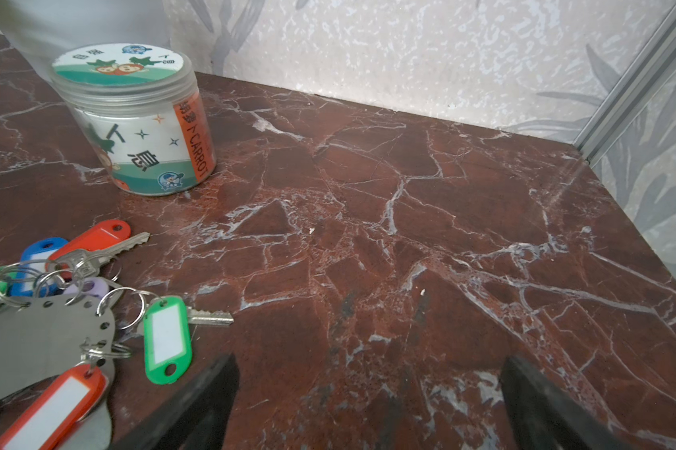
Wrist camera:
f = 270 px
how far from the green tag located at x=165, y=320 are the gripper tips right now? 141 mm
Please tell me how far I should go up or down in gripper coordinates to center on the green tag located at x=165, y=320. down 41 mm
